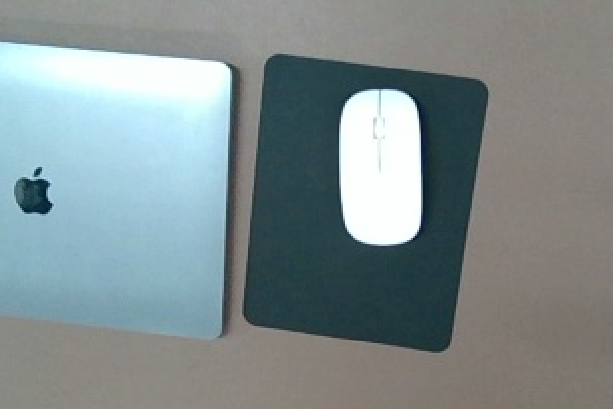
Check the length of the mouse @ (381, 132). Probably 0.11 meters.
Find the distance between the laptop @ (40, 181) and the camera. Its depth is about 0.58 meters.
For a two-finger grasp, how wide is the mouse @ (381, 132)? Something like 0.06 meters.
